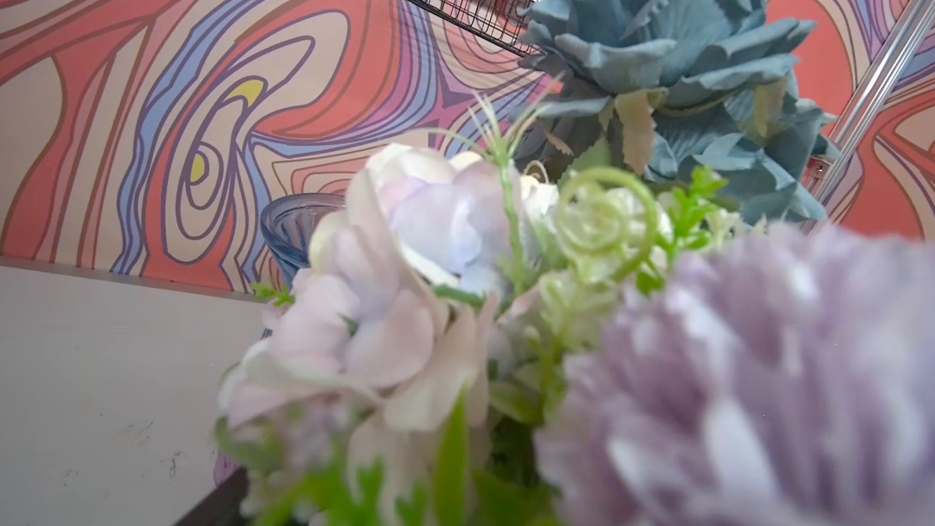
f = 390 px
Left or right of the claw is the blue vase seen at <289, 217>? Looks like left.
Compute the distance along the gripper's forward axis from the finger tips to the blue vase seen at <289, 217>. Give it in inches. Still 7.0 in.
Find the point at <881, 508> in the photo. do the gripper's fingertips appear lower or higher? In the photo, the gripper's fingertips appear higher than the point at <881, 508>.
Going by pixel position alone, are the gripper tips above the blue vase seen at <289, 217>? No.
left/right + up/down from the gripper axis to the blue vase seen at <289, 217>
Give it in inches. Shift 5.8 in to the left and 1.3 in down.
